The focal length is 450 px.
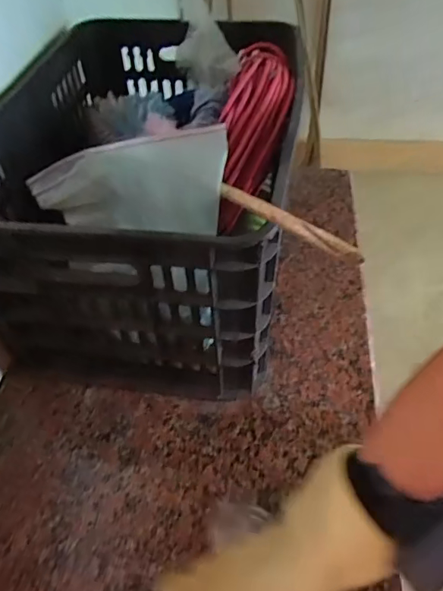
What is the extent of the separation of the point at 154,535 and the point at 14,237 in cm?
32.0

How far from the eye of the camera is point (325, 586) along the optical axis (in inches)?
13.35

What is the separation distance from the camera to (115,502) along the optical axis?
48.0 centimetres

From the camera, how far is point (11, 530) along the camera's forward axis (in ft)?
1.537

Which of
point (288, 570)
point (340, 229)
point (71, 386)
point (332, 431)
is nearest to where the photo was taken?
point (288, 570)

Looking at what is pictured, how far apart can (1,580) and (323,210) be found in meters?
0.679

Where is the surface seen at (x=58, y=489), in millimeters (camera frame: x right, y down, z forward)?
(-176, 210, 490)

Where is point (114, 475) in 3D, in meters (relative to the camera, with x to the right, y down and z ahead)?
(-0.118, 0.199, 0.500)

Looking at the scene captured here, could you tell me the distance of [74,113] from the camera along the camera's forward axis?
68.4cm

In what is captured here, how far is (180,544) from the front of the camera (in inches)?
17.81

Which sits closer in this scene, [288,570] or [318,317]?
[288,570]

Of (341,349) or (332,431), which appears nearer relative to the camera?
(332,431)

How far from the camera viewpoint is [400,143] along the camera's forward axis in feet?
6.278

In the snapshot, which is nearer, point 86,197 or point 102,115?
point 86,197

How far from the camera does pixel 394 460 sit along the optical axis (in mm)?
339

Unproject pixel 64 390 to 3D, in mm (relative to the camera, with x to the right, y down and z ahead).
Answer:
(-198, 119, 572)

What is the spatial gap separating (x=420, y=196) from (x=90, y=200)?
1.838 metres

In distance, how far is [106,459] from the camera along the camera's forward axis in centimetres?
51.2

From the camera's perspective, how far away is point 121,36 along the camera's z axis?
0.717 metres

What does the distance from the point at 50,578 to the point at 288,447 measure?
0.272 meters

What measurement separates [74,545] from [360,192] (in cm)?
186.9

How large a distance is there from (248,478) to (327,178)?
57.6 centimetres

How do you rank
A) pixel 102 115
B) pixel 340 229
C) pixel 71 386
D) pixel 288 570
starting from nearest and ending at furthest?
pixel 288 570 < pixel 71 386 < pixel 102 115 < pixel 340 229
